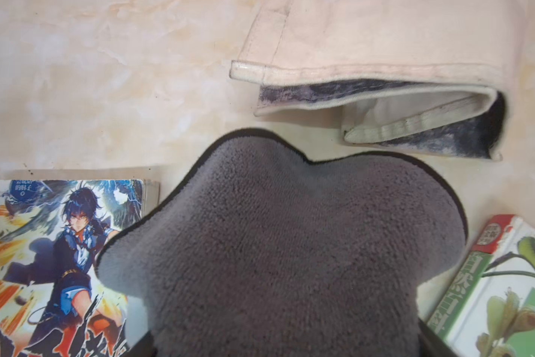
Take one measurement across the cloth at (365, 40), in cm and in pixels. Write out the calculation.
Real size ≈ 18.7 cm
Edge pixels: (251, 26), (517, 59)
Size in the image = √((517 − 251)² + (59 − 26)²) = 268 px
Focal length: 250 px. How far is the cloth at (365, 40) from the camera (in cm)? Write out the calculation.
Distance = focal length × real size ÷ size in the image = 250 × 18.7 ÷ 268 = 17.4 cm
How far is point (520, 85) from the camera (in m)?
0.271
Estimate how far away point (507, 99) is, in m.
0.156
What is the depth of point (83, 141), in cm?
25.3
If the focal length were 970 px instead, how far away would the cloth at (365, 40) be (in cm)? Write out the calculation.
Distance = focal length × real size ÷ size in the image = 970 × 18.7 ÷ 268 = 67.7 cm
